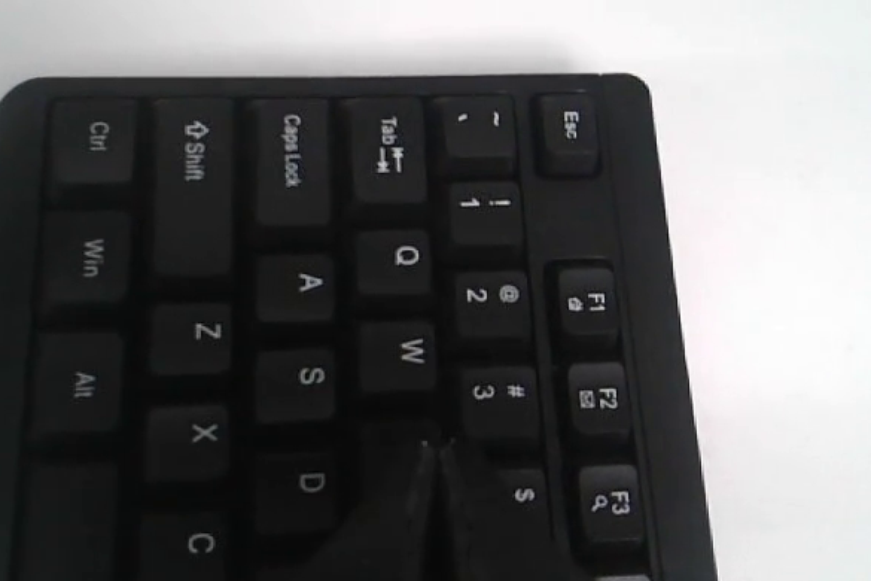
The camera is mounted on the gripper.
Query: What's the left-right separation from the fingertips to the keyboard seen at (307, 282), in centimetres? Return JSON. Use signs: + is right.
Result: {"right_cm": -2.4}
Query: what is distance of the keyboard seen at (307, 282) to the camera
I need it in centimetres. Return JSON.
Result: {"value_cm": 14.0}
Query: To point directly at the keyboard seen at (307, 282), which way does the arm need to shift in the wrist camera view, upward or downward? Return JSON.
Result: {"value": "up"}
